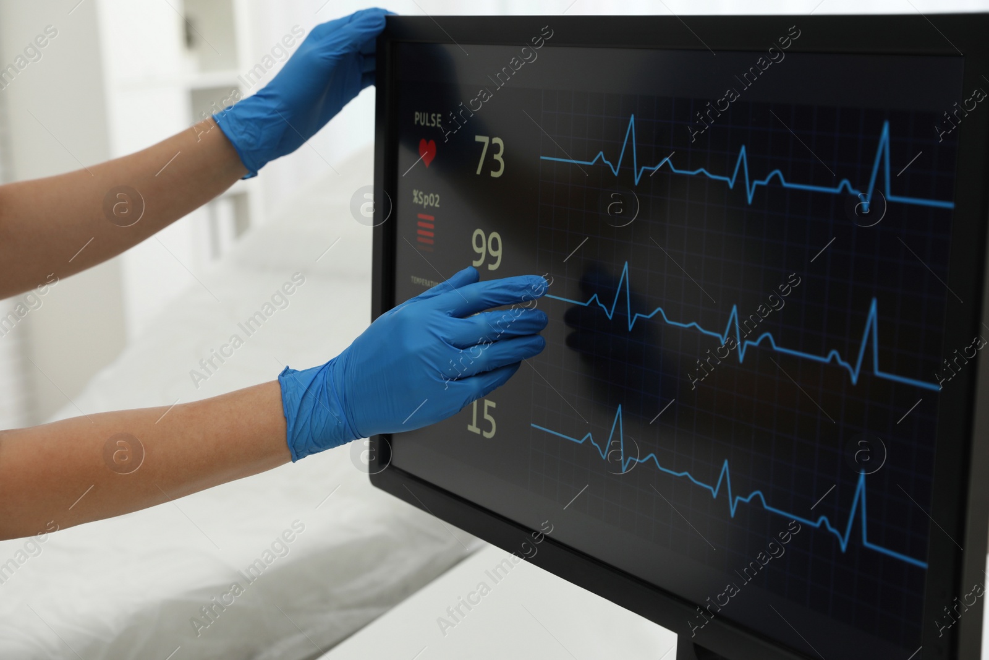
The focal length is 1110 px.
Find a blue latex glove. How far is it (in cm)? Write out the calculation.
Position in the image: (416, 362)
Opposite edges: (288, 430), (545, 291)
Span in the image = sqrt((545 - 288)^2 + (430 - 291)^2) = 292 px
Physical span ≈ 21.5 cm
Distance from the camera = focal length * physical span / span in the image = 1110 * 21.5 / 292 = 81.7 cm
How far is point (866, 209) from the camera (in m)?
0.643
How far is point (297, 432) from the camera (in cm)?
85.0
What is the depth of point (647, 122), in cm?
72.4
